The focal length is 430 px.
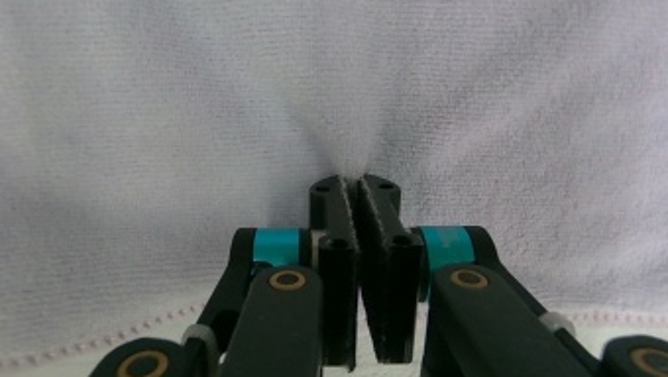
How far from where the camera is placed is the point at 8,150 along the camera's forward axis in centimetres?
9.8

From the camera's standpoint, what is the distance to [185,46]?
9.6 cm

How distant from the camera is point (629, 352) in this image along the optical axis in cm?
5.9

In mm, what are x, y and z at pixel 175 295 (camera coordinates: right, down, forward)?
(-42, 28, 110)

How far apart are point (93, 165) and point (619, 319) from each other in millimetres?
145

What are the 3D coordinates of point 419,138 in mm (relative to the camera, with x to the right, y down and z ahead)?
(20, -12, 104)

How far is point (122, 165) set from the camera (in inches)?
3.98

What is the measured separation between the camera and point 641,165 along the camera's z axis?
11.1cm

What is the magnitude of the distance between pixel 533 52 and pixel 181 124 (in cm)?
8.4

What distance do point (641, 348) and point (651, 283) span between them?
7.4 cm

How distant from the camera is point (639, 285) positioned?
119 mm

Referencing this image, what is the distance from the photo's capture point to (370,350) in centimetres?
11.8

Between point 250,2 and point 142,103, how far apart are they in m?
0.03

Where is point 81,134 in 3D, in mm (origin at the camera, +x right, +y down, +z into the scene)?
(-61, -13, 99)

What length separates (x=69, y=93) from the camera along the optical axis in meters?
0.10

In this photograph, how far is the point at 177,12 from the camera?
94mm

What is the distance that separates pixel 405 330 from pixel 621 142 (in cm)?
7.4
